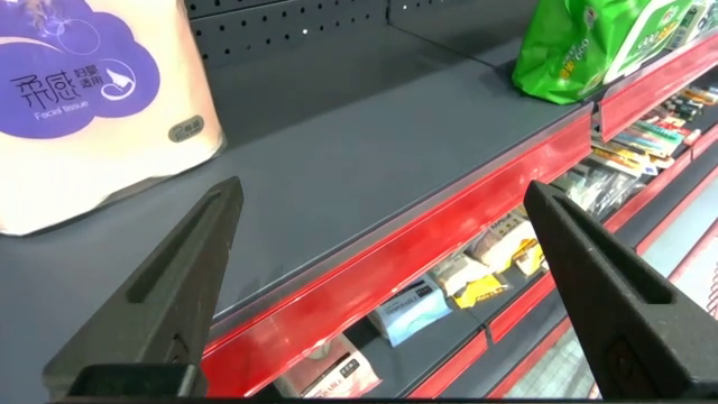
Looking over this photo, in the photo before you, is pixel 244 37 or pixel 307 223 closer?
pixel 307 223

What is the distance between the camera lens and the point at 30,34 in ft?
0.605

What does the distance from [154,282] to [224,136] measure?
0.245 metres

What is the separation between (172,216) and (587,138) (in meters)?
0.370

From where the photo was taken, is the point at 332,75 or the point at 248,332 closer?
the point at 248,332

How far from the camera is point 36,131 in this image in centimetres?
20.5

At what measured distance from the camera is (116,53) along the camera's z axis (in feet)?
0.690

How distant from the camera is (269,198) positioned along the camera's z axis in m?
0.263

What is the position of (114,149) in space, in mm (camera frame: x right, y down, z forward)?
(-156, -38, 239)

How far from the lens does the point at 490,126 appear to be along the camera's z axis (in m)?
0.323

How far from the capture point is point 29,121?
0.201 m

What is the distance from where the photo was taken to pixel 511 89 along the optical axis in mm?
375

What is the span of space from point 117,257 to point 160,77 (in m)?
0.117

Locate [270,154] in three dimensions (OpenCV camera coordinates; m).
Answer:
(-0.070, -0.044, 0.302)

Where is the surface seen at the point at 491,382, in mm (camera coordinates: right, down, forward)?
(347, 446, 951)

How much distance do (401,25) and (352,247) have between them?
1.366ft

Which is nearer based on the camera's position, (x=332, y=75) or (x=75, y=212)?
(x=75, y=212)

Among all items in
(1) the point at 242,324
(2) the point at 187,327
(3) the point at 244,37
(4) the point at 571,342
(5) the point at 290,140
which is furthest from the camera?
(4) the point at 571,342

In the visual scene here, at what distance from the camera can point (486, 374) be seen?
3.159 feet

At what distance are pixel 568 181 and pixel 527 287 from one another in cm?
28.2

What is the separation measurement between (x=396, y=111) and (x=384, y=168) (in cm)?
8.8

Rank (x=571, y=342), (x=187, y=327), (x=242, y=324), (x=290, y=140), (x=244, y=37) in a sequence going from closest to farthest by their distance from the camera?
(x=187, y=327), (x=242, y=324), (x=290, y=140), (x=244, y=37), (x=571, y=342)

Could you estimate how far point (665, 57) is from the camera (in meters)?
0.400
